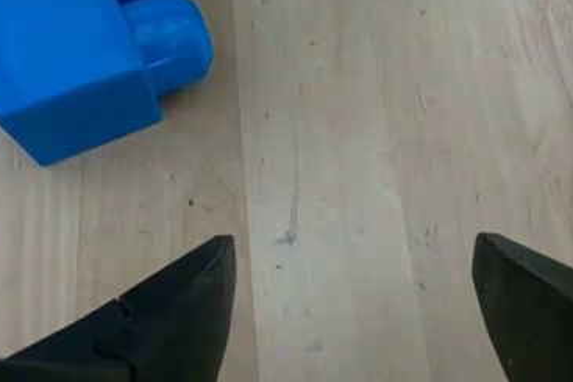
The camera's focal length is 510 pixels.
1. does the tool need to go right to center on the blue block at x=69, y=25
no
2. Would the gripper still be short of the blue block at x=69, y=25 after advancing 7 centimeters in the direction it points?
no
